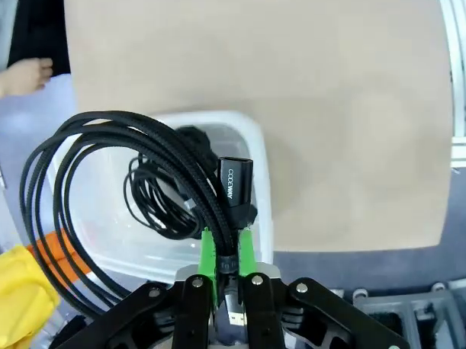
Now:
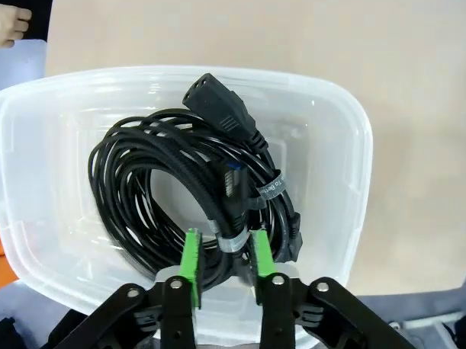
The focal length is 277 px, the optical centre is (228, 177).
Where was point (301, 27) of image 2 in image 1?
[240, 52]
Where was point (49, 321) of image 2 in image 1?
hidden
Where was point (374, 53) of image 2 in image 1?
[301, 58]
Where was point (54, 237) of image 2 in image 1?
[105, 227]
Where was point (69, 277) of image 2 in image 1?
[116, 252]
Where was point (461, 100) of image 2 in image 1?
[394, 76]
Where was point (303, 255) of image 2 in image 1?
[276, 221]
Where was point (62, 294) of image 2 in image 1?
[114, 264]
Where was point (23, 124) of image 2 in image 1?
hidden
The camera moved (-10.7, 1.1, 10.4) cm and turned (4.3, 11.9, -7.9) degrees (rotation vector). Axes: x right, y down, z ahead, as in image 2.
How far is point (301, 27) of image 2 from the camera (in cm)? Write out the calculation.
Match in image 1: (240, 52)
Lens distortion: too large to triangulate
Depth by eye ≈ 24.0 cm
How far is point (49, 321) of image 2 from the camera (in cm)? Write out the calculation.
Match in image 1: hidden, so can't triangulate
Depth by eye ≈ 174.4 cm
